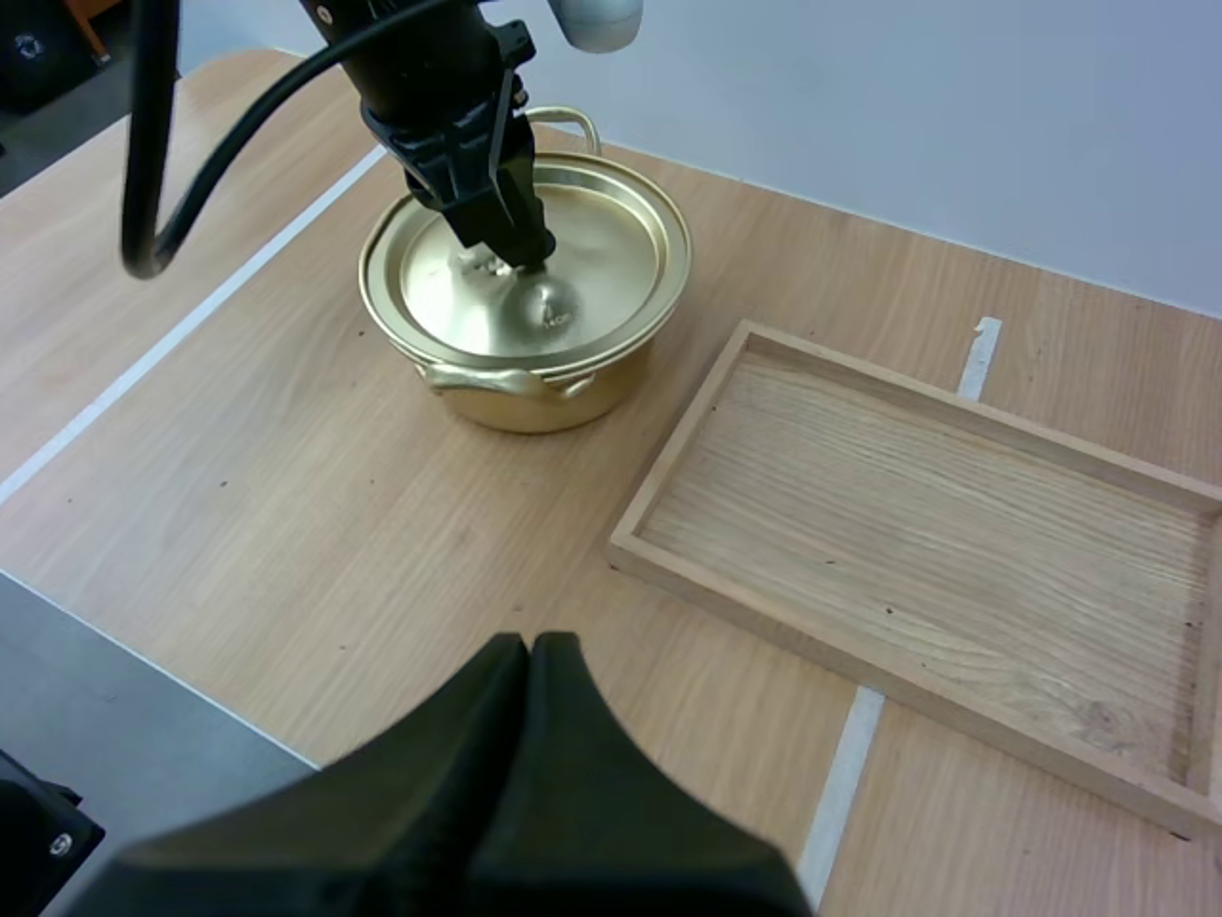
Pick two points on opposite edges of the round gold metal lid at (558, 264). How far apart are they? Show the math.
Actual span ≈ 16.2 cm
Endpoints: (379, 321), (683, 225)
Apparent span = sqrt((683 - 379)^2 + (321 - 225)^2) = 319 px
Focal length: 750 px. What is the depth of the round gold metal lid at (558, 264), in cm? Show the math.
Depth = focal length * actual span / apparent span = 750 * 16.2 / 319 = 38.1 cm
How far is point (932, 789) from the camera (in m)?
0.303
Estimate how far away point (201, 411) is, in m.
0.424
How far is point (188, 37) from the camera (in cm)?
68.5
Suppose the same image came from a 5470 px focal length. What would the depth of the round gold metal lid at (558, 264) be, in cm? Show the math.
Depth = focal length * actual span / apparent span = 5470 * 16.2 / 319 = 277.8 cm
